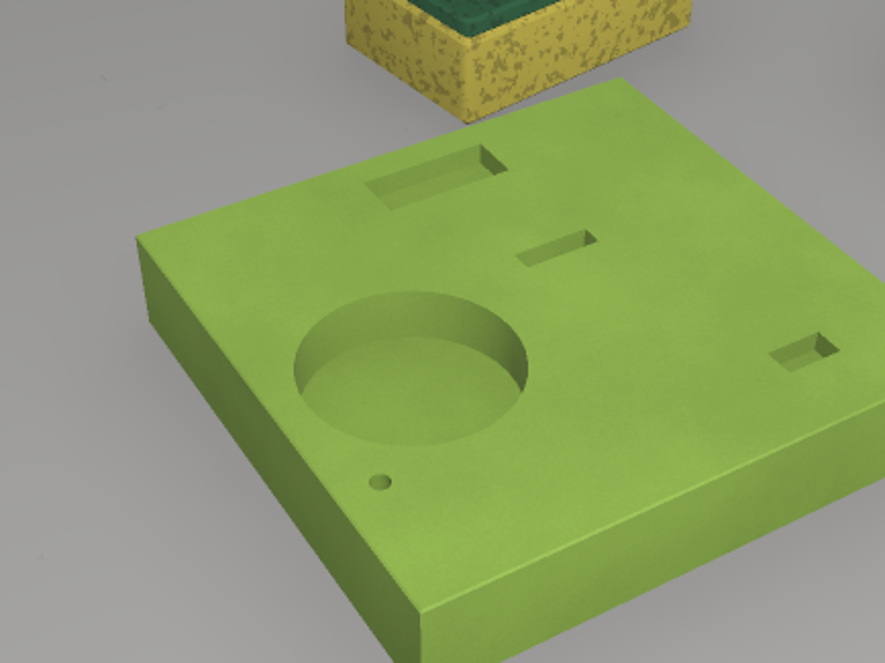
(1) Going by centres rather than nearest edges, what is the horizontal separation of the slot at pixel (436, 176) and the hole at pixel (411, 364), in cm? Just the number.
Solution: 7.3
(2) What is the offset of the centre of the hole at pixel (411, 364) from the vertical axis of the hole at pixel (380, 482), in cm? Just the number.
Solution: 3.7
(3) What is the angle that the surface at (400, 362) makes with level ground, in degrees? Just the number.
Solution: 0
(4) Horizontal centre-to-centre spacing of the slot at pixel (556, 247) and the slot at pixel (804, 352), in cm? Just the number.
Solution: 6.6
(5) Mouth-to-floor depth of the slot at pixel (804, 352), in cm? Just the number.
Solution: 0.5
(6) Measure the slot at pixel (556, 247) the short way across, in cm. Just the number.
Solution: 0.6
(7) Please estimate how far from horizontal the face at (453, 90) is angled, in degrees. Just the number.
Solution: 90
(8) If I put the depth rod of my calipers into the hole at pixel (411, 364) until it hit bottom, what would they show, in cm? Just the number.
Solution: 1.4
